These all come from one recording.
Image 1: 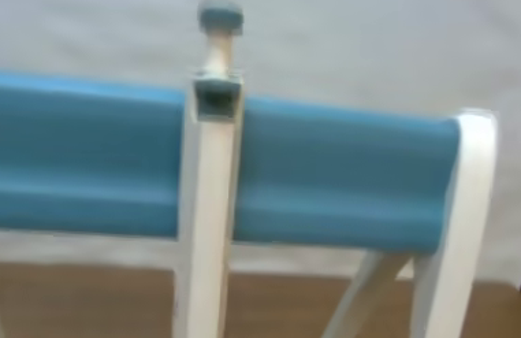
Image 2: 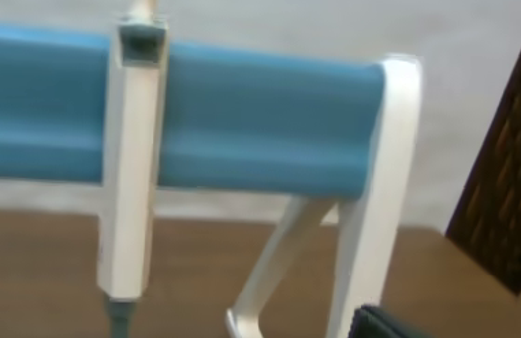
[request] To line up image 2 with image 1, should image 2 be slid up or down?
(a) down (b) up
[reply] a
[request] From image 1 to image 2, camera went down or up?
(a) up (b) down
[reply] b
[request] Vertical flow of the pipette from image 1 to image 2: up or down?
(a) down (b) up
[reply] b
